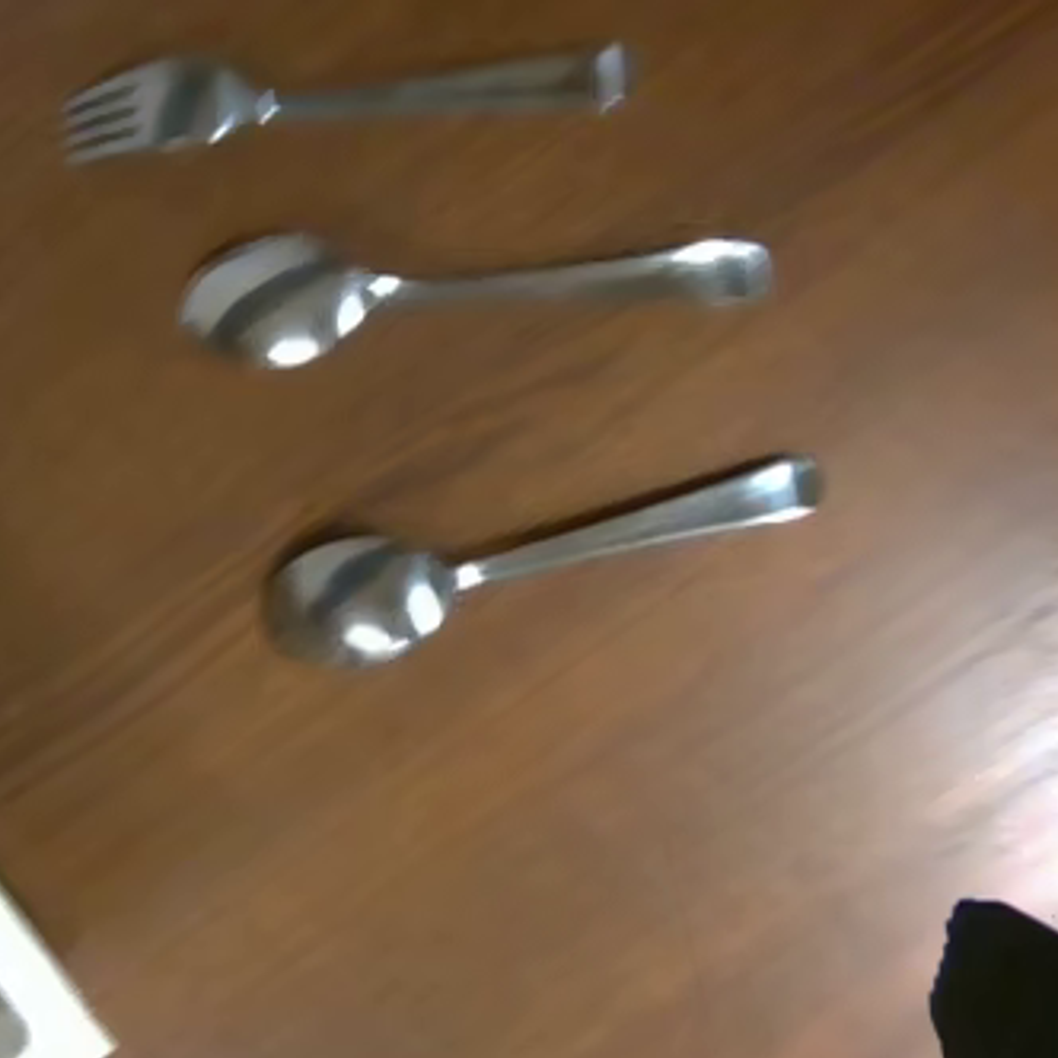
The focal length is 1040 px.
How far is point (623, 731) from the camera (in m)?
0.34
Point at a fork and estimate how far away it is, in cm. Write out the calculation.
Pixel: (180, 100)
Edge pixels: (65, 117), (623, 60)
Size in pixels = √((623 - 65)² + (117 - 60)²) = 561 px
True size ≈ 18.4 cm
Depth = focal length × true size / size in pixels = 1040 × 18.4 / 561 = 34.1 cm
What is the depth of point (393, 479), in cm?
34.2
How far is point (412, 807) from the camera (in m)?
0.35
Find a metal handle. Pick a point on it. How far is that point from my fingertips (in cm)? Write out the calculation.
Where the fingertips would meet: pixel (428, 949), depth ≈ 9.5 cm
Metal handle: pixel (769, 495), depth ≈ 33.7 cm
Ahead = object depth - fingertip depth = 33.7 - 9.5 = 24.2 cm
Right of the fingertips ≈ 11.1 cm
Down from the fingertips ≈ -5.9 cm
Total distance = √(ahead² + right² + down²) = √(24.2² + 11.1² + (-5.9)²) = 27.3 cm
